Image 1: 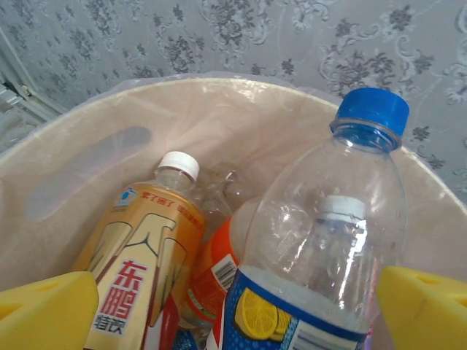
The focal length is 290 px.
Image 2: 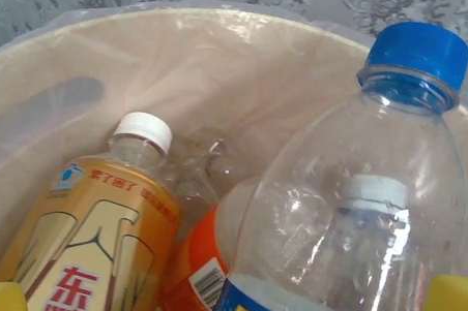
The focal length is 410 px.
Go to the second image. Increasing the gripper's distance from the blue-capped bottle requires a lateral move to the left.
